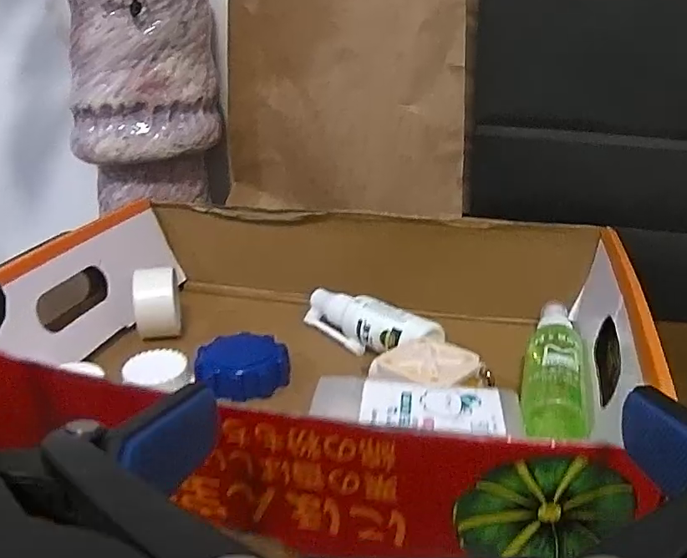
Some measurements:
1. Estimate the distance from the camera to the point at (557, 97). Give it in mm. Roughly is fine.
375 mm.
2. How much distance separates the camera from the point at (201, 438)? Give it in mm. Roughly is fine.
That's 123 mm.
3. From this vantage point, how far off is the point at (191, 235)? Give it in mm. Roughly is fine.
Depth: 452 mm.
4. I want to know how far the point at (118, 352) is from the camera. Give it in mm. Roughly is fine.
Estimated at 377 mm.
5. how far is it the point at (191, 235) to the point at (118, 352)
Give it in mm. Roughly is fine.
Around 113 mm, point to point.
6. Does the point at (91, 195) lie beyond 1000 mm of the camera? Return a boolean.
false
